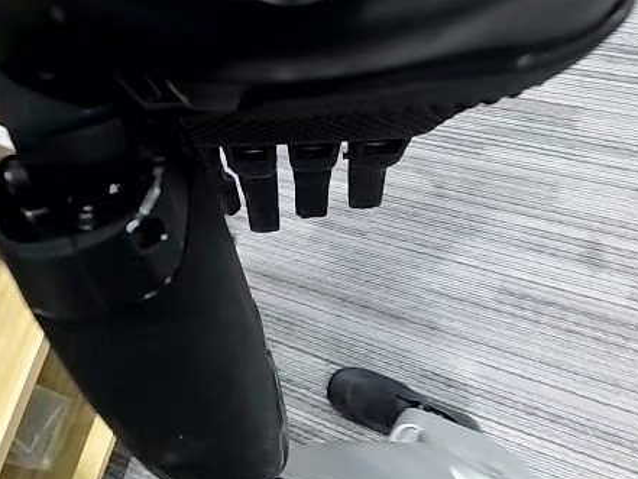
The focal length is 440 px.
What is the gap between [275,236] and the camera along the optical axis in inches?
24.26

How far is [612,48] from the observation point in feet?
2.051

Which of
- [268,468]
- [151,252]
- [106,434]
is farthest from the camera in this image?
[106,434]

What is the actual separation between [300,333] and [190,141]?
53.5 centimetres

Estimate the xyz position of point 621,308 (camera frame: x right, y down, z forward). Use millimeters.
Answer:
(342, 81, 549)

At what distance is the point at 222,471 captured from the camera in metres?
0.082

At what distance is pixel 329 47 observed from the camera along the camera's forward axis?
1.93 inches

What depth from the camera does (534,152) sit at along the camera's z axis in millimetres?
603

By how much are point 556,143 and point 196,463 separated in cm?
63.4

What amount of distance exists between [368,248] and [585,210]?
10.15 inches

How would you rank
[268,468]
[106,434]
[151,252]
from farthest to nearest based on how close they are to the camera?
[106,434], [268,468], [151,252]

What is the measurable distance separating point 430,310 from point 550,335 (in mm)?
133

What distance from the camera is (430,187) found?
0.608 metres

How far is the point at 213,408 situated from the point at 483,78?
2.52 inches

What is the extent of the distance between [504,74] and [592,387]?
1.904ft

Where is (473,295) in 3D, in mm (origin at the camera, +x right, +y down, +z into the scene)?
(187, 70, 566)

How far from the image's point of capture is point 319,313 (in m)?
0.582

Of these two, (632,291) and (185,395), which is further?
(632,291)

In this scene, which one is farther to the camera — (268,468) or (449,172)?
(449,172)

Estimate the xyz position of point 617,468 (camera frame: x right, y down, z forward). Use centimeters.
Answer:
(31.8, 24.7, 50.7)

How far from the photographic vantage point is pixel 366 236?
60.1 cm

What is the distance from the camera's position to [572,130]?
0.605 metres
